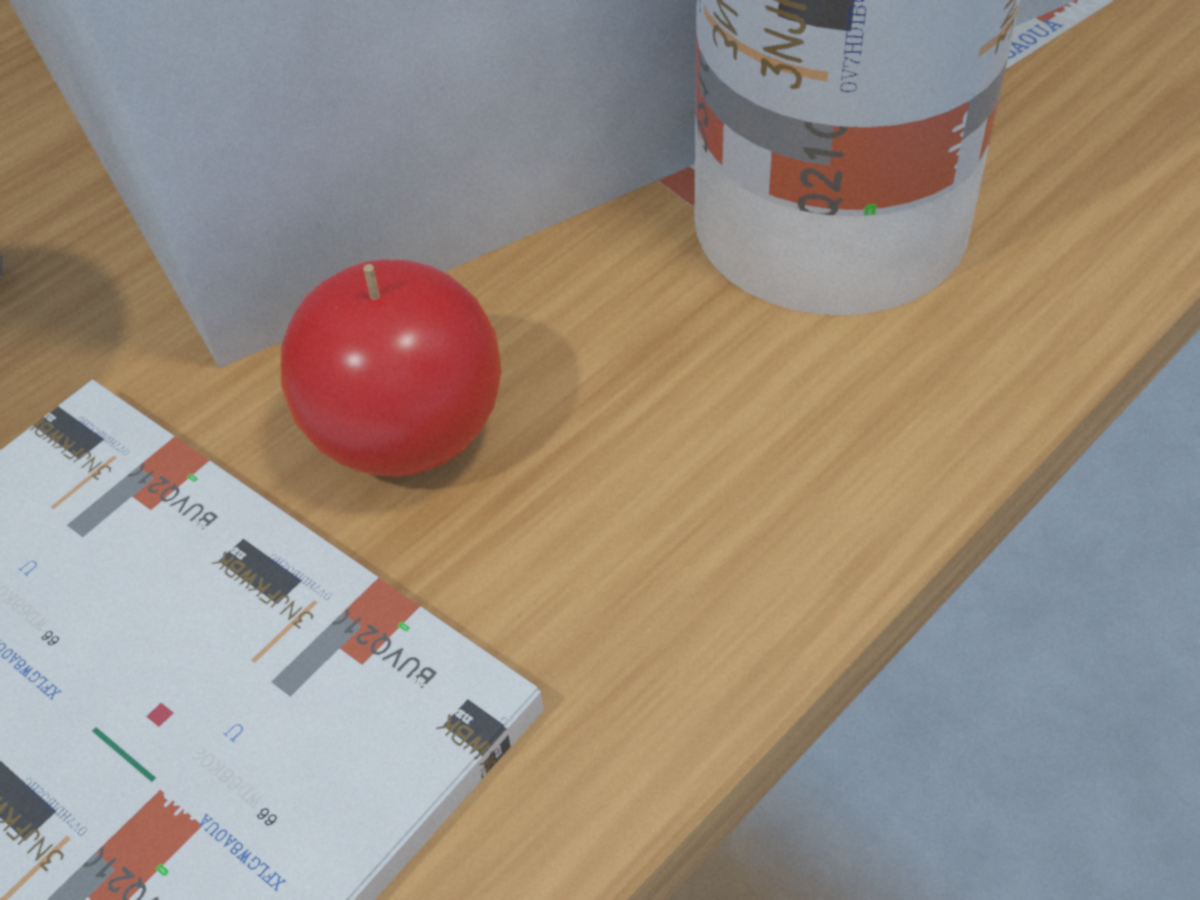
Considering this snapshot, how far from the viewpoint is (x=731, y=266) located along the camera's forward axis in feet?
1.441

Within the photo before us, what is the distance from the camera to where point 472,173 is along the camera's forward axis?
43.0 cm

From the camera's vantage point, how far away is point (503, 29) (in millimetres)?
400

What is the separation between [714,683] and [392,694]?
0.261 ft

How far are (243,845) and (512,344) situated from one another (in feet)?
0.563

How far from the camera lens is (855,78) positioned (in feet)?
1.200

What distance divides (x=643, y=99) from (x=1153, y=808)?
82.1 centimetres

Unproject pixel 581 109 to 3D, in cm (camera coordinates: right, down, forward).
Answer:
(-0.6, -10.4, 43.6)

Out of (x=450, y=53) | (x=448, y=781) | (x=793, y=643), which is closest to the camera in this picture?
(x=448, y=781)

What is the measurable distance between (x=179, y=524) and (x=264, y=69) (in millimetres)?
122

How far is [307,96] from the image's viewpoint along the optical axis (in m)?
0.381

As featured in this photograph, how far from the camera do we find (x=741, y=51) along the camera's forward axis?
377 mm

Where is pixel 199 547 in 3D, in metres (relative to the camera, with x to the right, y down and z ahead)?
(-0.106, 0.026, 0.376)

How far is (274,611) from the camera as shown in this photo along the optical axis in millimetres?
363

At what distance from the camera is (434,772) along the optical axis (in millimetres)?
333

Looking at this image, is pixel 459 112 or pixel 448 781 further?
pixel 459 112

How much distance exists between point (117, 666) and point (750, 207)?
8.43 inches

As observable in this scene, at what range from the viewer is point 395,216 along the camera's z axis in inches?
16.77

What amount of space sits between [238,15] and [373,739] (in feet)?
0.594

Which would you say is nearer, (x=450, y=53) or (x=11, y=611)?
(x=11, y=611)

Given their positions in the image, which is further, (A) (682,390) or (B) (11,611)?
(A) (682,390)

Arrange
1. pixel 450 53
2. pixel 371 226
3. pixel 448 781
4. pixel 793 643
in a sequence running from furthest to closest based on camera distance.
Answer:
pixel 371 226 → pixel 450 53 → pixel 793 643 → pixel 448 781

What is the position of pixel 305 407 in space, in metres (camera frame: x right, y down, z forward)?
(-0.077, -0.011, 0.371)
